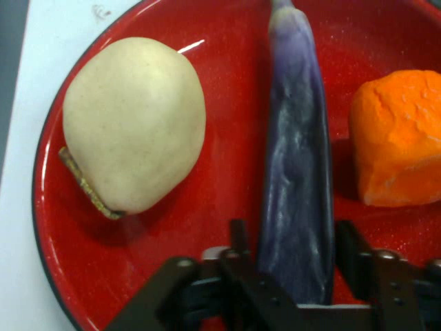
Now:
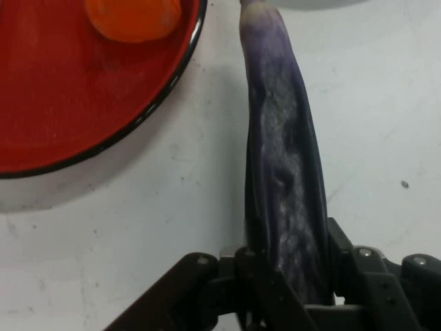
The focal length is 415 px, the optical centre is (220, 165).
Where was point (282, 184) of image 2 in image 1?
moved
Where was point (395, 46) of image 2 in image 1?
out of view
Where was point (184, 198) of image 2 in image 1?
out of view
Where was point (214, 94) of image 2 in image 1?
out of view
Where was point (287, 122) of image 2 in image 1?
moved
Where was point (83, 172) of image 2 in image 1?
out of view
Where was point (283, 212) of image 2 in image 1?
moved
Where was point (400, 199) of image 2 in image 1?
out of view
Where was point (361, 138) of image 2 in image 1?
out of view
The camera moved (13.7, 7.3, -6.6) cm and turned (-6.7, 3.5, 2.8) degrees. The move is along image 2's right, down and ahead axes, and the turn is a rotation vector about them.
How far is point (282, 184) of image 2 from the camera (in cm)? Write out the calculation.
Match in image 1: it moved, so can't triangulate
Depth by eye ≈ 17.2 cm
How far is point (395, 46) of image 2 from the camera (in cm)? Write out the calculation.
Match in image 1: out of view, so can't triangulate
Depth by eye ≈ 27.1 cm
